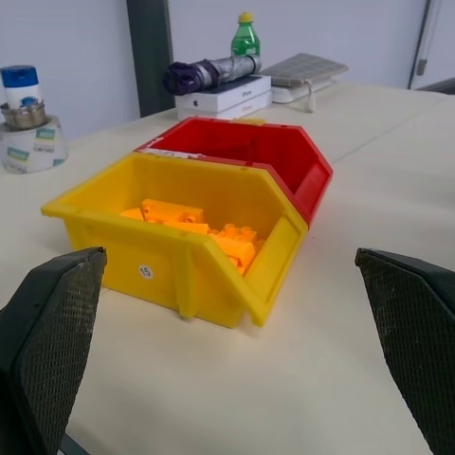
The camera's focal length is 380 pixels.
Along the camera's viewing axis, the tape roll is 0.52 meters out.
The yellow bin has a width of 0.18 meters.
The Euclidean distance from the yellow bin to the tape roll measures 0.38 meters.
